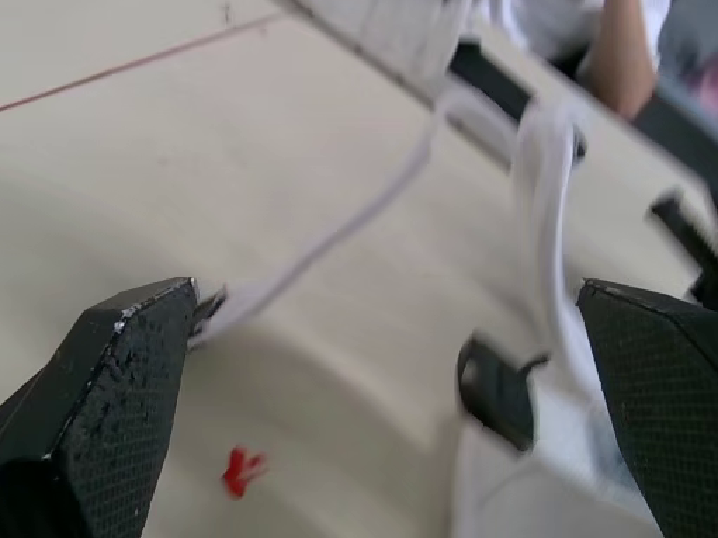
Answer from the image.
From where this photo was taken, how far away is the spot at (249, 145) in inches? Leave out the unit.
9.2
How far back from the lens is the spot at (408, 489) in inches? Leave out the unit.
6.4
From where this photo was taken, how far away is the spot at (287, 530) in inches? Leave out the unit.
5.4
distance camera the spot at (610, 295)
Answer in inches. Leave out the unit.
3.6
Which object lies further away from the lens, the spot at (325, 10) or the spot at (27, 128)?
spot at (325, 10)
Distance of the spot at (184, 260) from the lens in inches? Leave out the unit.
6.8
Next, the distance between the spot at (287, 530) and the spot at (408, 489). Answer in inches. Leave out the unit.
1.6
